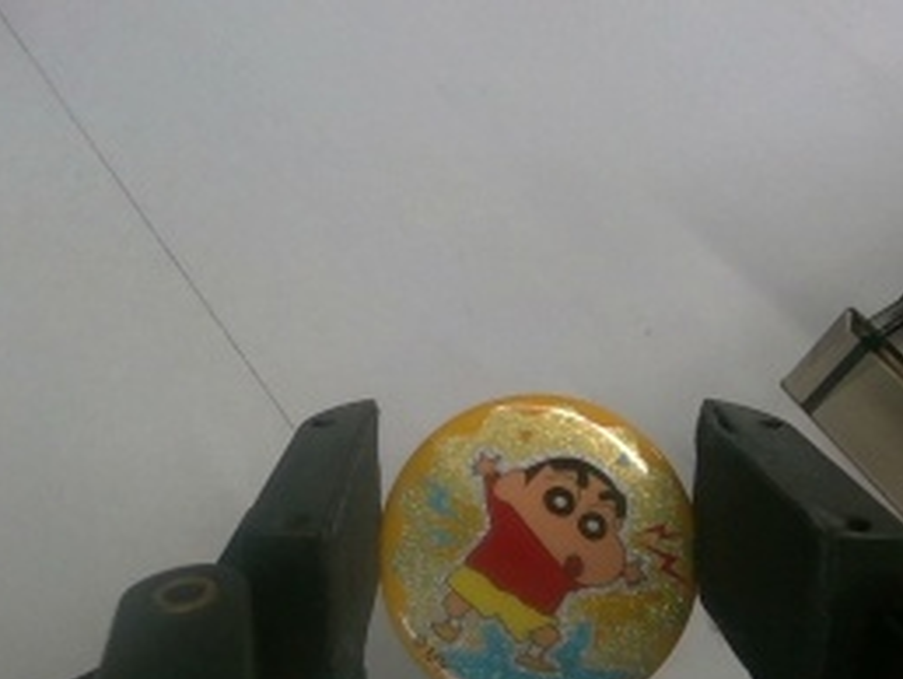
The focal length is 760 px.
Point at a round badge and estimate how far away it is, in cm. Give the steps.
Location: (537, 540)
Endpoints: (383, 558), (691, 558)
Size in the image = 691 - 383 = 308 px
Physical size ≈ 3.4 cm
Distance = focal length × physical size / size in the image = 760 × 3.4 / 308 = 8.4 cm
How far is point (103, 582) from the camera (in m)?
0.159
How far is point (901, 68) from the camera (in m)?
0.241
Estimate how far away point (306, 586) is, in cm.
7.1
